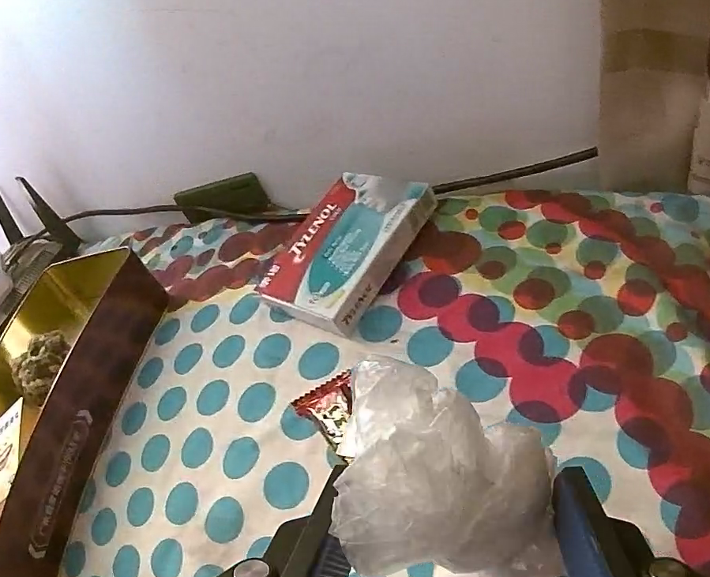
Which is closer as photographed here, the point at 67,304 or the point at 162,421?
the point at 162,421

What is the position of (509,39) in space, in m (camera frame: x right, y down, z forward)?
(0.079, -0.143, 0.239)

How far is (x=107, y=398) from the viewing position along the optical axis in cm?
29.3

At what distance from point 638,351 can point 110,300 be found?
0.316 metres

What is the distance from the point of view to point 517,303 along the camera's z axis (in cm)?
23.7

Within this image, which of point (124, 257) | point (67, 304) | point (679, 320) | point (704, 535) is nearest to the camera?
point (704, 535)

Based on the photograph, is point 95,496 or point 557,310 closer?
point 557,310

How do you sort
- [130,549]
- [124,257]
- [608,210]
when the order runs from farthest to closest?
[124,257] > [608,210] > [130,549]

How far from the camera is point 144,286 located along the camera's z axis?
0.334 metres

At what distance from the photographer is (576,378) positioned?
0.640ft

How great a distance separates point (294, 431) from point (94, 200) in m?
0.395

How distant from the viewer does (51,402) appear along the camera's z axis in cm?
25.1

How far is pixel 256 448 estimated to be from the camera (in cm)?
23.6

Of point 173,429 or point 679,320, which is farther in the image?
point 173,429

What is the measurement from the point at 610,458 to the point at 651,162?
7.04 inches

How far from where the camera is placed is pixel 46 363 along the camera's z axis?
0.300 meters

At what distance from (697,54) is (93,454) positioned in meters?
0.424

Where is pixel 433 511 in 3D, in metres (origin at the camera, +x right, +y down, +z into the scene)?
(0.015, 0.047, 0.093)

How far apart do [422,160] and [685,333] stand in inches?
8.00

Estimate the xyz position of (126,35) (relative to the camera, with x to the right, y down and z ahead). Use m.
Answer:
(-0.186, -0.198, 0.313)

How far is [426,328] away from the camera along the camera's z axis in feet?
0.808

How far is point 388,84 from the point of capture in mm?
289

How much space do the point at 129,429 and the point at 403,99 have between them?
270mm
